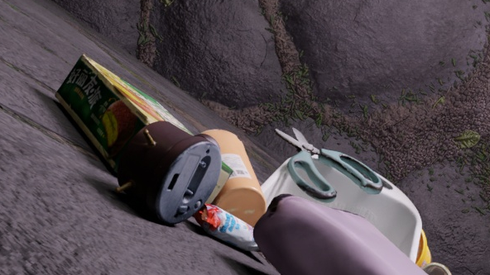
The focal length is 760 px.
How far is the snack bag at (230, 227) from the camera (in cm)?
76.1
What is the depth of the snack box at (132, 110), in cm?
83.1
